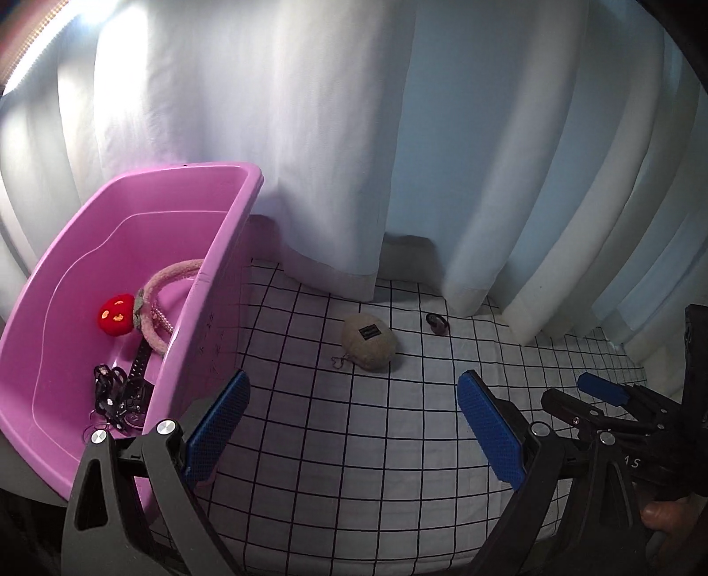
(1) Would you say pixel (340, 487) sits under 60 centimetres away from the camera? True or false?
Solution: true
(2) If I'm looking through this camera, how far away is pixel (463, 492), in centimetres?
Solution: 25.1 centimetres
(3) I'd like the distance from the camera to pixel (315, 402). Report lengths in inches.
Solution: 12.1 inches
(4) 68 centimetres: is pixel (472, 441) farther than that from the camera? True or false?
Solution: false
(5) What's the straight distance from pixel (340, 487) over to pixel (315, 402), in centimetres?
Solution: 10.8 centimetres
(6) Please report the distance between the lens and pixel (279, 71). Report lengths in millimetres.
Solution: 204 millimetres
